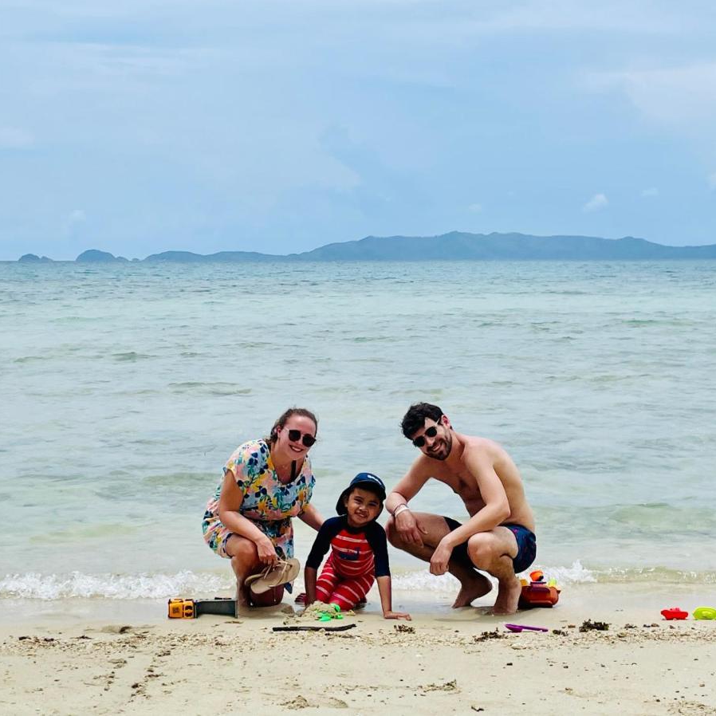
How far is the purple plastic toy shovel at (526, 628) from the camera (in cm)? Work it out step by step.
Endpoints: (504, 627), (548, 631)
Actual size: about 21.0 cm
Apparent size = sqrt((548 - 504)^2 + (631 - 627)^2) = 44 px
Focal length: about 1070 px
Distance from the camera = focal length * actual size / apparent size = 1070 * 21.0 / 44 = 510.7 cm
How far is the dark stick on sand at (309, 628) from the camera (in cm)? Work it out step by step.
Endpoints: (272, 629), (355, 627)
Actual size: about 40.0 cm
Apparent size = sqrt((355 - 272)^2 + (629 - 627)^2) = 83 px
Distance from the camera = focal length * actual size / apparent size = 1070 * 40.0 / 83 = 515.7 cm
